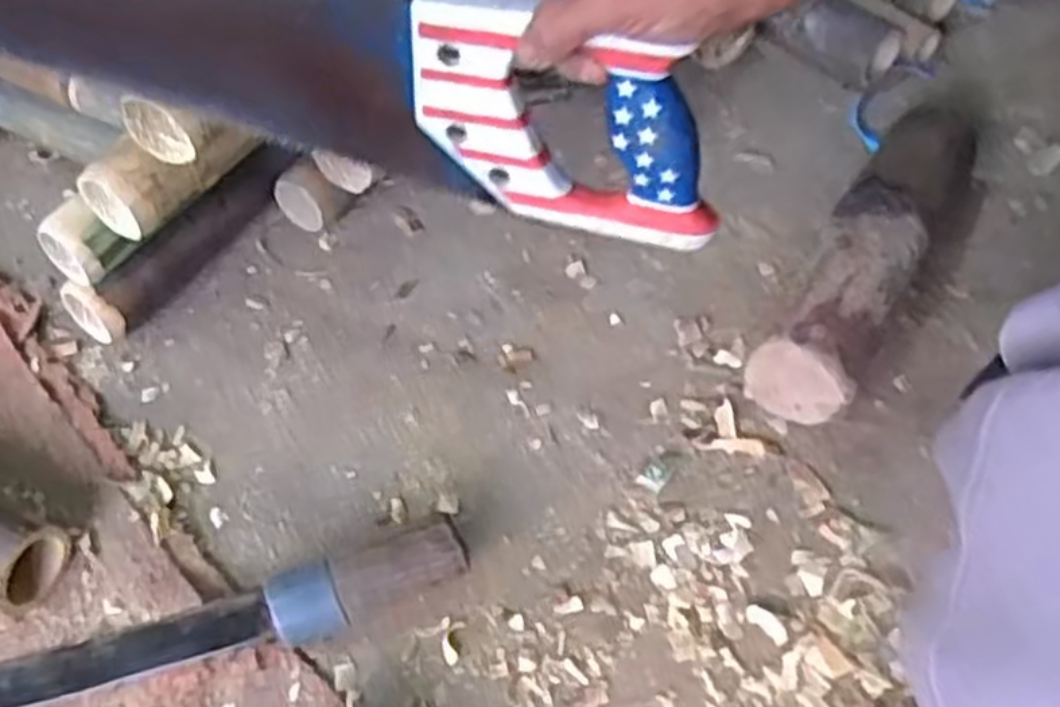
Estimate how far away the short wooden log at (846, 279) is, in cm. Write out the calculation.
Edges: (965, 94), (774, 418)
True size: about 24.7 cm
Size in pixels = sqrt((965 - 774)^2 + (418 - 94)^2) = 376 px
Focal length: about 990 px
Distance from the camera = focal length * true size / size in pixels = 990 * 24.7 / 376 = 65.0 cm
